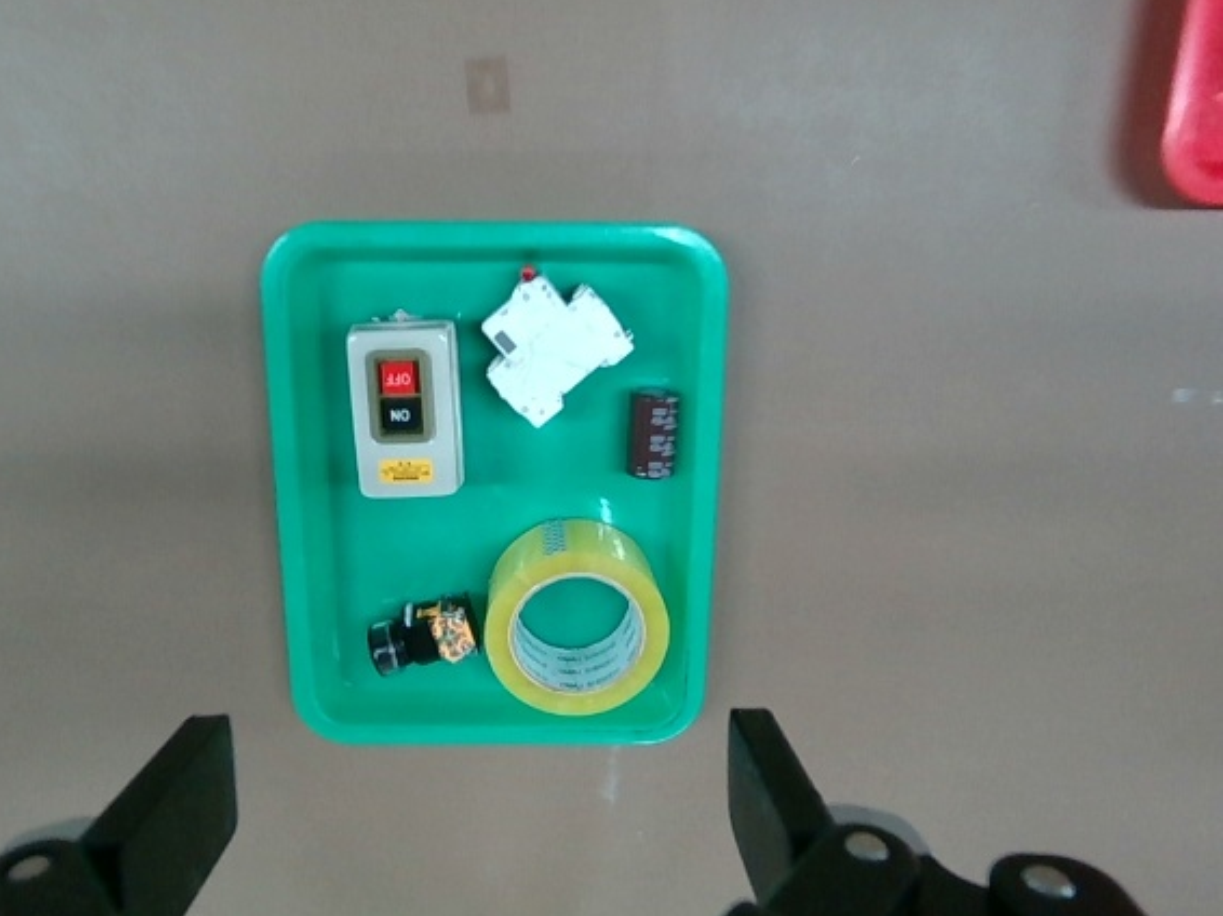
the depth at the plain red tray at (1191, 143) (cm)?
46.2 centimetres, roughly.
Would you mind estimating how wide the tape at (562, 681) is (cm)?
I'd put it at 10.6 centimetres.
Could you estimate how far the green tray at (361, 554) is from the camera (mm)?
I'd estimate 538 millimetres.
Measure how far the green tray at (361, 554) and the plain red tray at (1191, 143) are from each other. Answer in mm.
I'd say 540 millimetres.
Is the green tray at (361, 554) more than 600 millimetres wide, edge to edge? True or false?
false
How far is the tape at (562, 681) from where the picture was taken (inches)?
Estimated at 20.4 inches.
